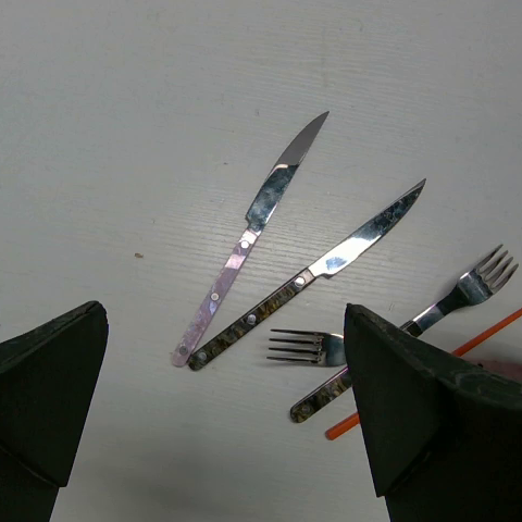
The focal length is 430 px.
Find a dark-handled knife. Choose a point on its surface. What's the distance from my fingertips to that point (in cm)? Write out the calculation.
Where the fingertips would meet: at (223, 313), depth ≈ 14.9 cm
Dark-handled knife: at (373, 231), depth ≈ 33.3 cm
Ahead = object depth − fingertip depth = 33.3 − 14.9 = 18.4 cm
Right of the fingertips ≈ 11.1 cm
Down from the fingertips ≈ -4.3 cm
Straight-line distance = √(ahead² + right² + down²) = √(18.4² + 11.1² + (-4.3)²) = 21.9 cm
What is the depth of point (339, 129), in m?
0.349
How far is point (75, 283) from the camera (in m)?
0.329
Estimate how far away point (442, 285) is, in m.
0.327
